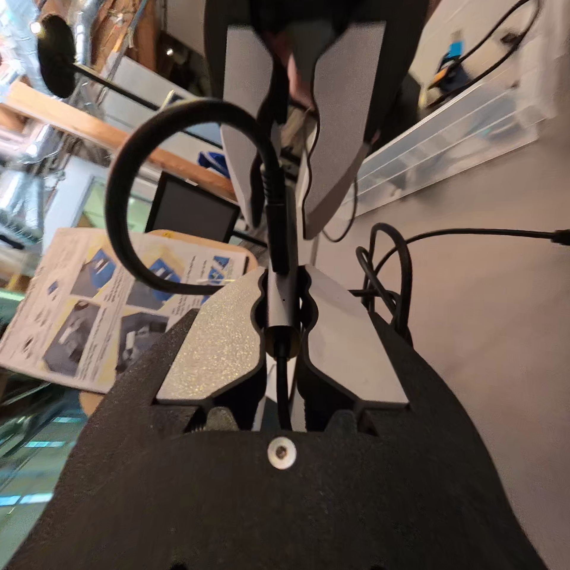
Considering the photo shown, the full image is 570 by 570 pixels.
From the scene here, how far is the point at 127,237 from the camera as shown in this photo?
65 millimetres

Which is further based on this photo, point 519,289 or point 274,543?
point 519,289

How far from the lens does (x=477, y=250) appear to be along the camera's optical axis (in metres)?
0.24

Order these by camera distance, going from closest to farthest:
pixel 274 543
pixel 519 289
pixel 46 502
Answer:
pixel 274 543 < pixel 519 289 < pixel 46 502

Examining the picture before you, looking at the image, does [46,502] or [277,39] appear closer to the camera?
[277,39]

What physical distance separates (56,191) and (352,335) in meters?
4.61

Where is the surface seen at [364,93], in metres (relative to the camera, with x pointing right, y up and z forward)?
(0.034, 0.082, 0.102)

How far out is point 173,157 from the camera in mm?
2722

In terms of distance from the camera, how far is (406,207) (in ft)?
1.12

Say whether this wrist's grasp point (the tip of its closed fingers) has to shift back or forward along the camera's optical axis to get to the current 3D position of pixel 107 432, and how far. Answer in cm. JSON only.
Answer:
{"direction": "back", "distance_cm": 8.8}

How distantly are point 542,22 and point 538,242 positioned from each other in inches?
7.24

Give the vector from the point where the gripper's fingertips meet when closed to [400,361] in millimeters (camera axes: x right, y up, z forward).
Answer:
(37, -32, -69)

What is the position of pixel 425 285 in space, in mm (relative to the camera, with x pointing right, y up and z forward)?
(166, -1, 282)

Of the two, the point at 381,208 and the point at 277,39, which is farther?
the point at 381,208

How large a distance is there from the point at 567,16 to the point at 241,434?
0.44 metres

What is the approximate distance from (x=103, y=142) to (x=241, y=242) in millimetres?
2433

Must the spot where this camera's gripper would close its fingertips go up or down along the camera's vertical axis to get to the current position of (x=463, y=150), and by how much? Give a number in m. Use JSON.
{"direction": "up", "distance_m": 0.132}

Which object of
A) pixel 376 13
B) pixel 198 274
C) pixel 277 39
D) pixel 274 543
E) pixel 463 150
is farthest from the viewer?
pixel 198 274

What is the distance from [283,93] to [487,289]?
0.24 meters

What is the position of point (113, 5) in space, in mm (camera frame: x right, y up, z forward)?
(-2831, 4607, 3942)

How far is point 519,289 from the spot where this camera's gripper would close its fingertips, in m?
0.21

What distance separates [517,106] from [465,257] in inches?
5.10

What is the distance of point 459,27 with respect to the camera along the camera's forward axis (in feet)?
0.98

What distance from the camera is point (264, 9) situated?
0.10 m

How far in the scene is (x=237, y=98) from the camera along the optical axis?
0.390ft

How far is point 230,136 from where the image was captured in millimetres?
126

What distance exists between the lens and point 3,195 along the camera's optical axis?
96.44 inches
